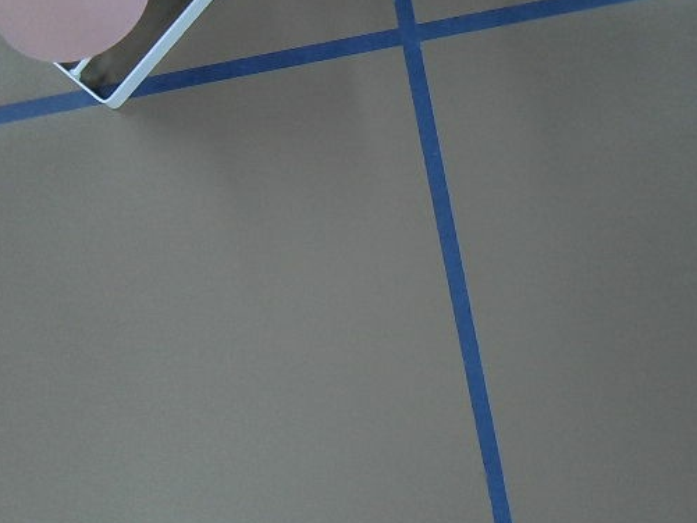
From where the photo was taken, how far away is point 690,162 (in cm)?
36.1

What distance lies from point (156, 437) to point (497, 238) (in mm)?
226

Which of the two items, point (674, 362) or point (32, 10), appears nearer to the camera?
point (32, 10)

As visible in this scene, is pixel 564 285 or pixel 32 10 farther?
pixel 564 285

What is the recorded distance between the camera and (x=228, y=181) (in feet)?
1.22

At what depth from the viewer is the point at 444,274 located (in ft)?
1.20

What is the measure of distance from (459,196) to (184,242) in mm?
159

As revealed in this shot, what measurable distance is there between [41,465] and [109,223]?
0.14 m

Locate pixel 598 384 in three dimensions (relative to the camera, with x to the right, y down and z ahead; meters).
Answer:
(0.143, 0.070, 0.363)

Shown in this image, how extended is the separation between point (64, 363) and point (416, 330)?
0.20 metres

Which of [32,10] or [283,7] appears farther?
[283,7]

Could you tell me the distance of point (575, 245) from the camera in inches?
14.32

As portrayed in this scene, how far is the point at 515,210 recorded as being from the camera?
14.38 inches

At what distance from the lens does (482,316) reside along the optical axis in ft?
1.20

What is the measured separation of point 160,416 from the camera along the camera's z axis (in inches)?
14.71

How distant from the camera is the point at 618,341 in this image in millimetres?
363

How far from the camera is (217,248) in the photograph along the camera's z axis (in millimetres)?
372

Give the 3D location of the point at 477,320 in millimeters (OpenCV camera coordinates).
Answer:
(74, 34, 366)

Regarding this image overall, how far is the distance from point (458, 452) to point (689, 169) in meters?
0.21

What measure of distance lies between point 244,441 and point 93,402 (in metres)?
0.09

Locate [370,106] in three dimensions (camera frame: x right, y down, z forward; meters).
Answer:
(0.013, -0.088, 0.369)
